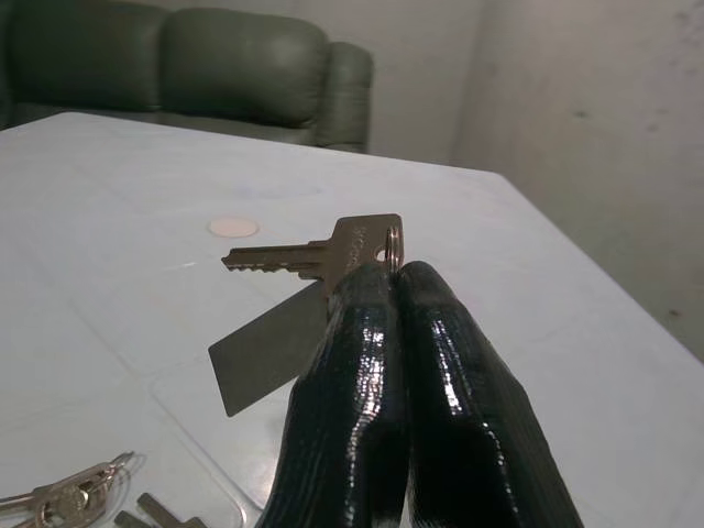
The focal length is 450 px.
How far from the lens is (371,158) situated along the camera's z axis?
0.843 meters

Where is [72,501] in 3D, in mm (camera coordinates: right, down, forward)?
(-109, 96, 175)

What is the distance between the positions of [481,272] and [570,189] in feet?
1.745

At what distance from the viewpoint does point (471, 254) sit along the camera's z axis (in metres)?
0.454

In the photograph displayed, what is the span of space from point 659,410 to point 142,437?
0.297 m

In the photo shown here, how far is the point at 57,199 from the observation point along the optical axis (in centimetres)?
43.5

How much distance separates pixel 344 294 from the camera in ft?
0.261

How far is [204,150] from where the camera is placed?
80.3cm

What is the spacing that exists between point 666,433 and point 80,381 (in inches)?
12.92

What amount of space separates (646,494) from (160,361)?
26.3 centimetres

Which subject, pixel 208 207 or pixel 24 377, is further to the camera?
pixel 208 207

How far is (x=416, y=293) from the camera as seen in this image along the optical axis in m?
0.080

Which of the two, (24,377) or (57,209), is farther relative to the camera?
(57,209)

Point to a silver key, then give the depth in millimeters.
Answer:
(314, 255), 136 millimeters

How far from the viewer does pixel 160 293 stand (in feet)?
1.041

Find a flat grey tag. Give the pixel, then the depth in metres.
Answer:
(265, 351), 0.151 metres

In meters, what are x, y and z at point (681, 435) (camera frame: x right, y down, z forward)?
(0.192, 0.104, 0.260)

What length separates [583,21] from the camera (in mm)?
870

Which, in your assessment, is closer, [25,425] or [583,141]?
[25,425]
